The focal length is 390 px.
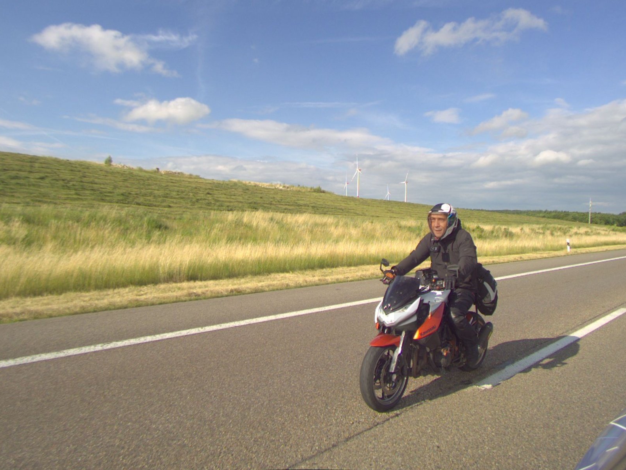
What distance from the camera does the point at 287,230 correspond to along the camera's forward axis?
29073 millimetres

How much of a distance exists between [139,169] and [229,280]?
74.6 metres

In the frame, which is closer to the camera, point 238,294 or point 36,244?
point 238,294

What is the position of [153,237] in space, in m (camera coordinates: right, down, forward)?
(-8.63, 0.13, 20.96)

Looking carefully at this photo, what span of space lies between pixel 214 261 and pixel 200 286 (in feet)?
7.78

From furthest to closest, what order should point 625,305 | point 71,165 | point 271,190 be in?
point 271,190, point 71,165, point 625,305

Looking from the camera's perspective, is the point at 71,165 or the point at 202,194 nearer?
the point at 202,194

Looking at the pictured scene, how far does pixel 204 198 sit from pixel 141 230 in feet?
83.8

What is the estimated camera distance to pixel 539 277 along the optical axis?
1252cm

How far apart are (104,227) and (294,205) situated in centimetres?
3644

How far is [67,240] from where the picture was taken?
61.2 ft

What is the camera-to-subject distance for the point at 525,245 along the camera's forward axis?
96.9 ft

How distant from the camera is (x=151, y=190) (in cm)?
4698

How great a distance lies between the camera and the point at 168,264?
12074 millimetres

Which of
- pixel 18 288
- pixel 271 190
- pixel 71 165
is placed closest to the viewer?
pixel 18 288

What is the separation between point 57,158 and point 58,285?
63.4 metres

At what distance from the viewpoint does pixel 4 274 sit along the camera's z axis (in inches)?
392

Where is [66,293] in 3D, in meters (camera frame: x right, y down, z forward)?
(-6.13, 1.39, 9.63)

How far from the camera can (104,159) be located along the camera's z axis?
75057mm

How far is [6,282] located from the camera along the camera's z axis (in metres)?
9.48

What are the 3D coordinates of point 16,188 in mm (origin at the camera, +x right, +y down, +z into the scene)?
(-24688, -3685, 32145)

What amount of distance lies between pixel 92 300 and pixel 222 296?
2.83 metres

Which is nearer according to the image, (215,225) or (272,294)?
(272,294)
